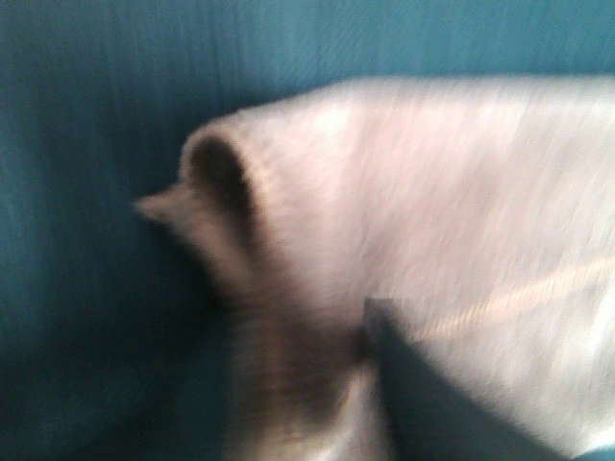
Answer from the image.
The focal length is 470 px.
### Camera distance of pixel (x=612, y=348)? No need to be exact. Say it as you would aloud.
Eighteen centimetres.

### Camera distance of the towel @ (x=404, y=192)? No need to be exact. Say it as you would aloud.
Fourteen centimetres.

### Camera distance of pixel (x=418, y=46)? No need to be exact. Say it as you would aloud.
Fourteen centimetres.

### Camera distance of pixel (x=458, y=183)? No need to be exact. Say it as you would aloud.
Fifteen centimetres.

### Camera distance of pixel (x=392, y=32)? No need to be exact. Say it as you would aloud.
Fourteen centimetres.

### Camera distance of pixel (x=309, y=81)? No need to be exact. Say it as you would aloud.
Thirteen centimetres.

